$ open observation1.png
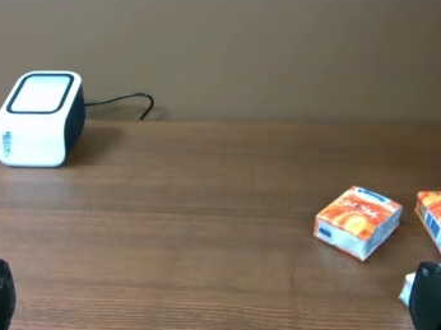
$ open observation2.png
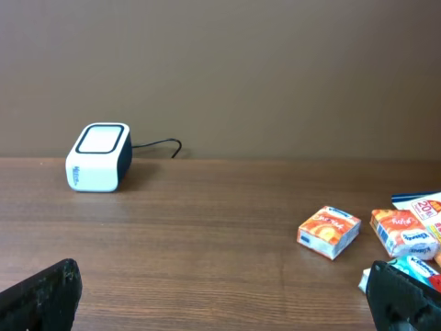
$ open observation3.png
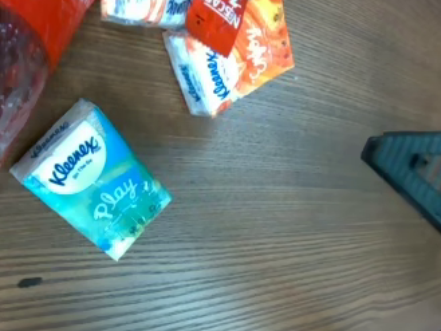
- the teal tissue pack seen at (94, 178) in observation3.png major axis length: 0.072 metres
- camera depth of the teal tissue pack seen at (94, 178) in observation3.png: 0.216 metres
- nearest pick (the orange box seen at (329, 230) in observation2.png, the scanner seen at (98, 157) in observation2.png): The orange box
